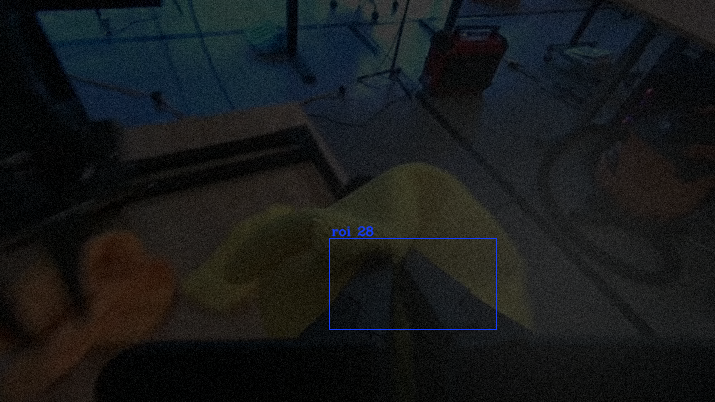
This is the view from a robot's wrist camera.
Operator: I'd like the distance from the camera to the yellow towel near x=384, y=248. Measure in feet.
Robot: 0.3
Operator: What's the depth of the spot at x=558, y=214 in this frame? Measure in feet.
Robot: 6.1
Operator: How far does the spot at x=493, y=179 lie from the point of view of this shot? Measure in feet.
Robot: 6.6
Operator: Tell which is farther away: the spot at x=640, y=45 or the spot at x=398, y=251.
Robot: spot at x=640, y=45
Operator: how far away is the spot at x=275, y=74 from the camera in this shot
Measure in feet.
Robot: 7.6
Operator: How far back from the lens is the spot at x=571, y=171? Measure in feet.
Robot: 7.1
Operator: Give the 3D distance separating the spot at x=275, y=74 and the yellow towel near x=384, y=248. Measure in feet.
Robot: 8.0
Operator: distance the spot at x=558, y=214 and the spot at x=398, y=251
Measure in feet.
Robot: 6.7
